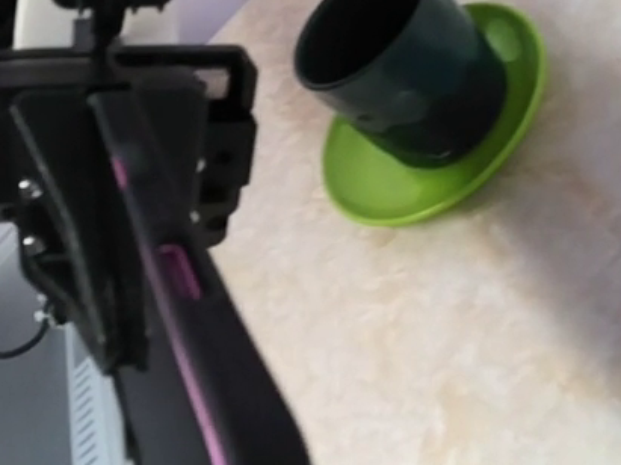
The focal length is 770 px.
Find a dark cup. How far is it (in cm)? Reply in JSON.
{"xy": [392, 55], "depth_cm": 35.2}
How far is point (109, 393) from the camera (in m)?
0.51
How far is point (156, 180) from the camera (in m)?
0.16
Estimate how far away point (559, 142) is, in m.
0.37
